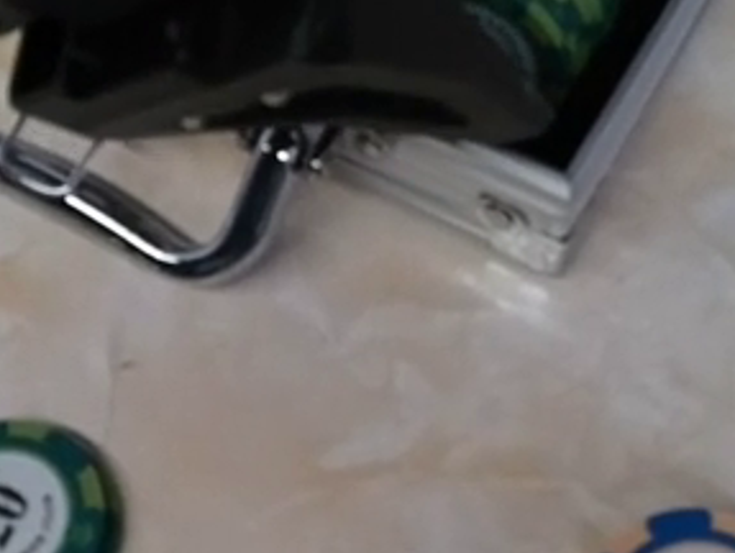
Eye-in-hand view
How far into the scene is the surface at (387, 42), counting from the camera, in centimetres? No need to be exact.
It's roughly 18 centimetres from the lens.
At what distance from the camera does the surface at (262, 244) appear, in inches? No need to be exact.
I'd estimate 10 inches.
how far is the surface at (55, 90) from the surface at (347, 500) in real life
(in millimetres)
Somewhere around 94 millimetres.
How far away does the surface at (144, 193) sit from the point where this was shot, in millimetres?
The surface at (144, 193) sits about 275 millimetres away.
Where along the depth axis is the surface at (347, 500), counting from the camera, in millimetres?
Approximately 242 millimetres.
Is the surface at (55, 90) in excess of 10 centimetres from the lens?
Yes
